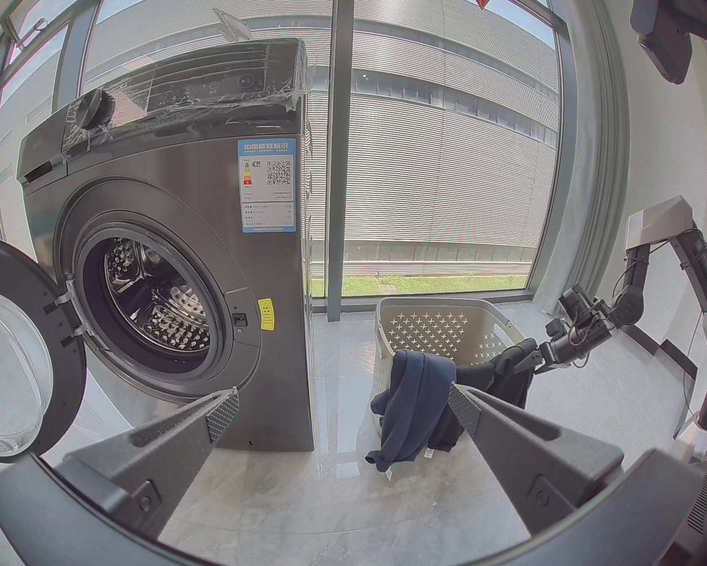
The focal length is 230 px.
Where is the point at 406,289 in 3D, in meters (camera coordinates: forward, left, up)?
(1.311, -0.312, -0.039)

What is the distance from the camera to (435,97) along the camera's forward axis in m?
0.851

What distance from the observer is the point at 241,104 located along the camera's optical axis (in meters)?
0.183

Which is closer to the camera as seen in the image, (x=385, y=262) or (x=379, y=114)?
(x=379, y=114)

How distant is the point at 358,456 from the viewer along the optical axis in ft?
1.770

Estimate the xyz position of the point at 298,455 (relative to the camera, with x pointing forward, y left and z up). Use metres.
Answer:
(0.524, 0.147, -0.483)

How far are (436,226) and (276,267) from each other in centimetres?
107.1

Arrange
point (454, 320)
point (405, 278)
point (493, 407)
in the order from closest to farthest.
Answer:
point (493, 407) < point (454, 320) < point (405, 278)

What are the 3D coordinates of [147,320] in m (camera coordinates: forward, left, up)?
(0.423, 0.504, -0.096)

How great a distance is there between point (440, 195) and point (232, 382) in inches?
46.14

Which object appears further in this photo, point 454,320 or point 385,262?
point 385,262

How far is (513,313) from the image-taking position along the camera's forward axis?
4.146 feet

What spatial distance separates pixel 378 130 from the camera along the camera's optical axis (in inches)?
35.35

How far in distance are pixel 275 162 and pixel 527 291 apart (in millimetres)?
1880

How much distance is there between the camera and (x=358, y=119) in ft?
2.826

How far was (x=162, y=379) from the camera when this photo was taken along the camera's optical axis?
0.355m

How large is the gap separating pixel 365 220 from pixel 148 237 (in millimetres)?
943

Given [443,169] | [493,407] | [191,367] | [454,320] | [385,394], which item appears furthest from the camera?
[443,169]

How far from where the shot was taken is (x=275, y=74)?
178 millimetres

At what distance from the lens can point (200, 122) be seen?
18.7 centimetres

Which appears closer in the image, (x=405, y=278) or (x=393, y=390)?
(x=393, y=390)

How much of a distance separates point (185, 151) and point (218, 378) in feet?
1.263

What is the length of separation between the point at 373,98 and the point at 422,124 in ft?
0.848
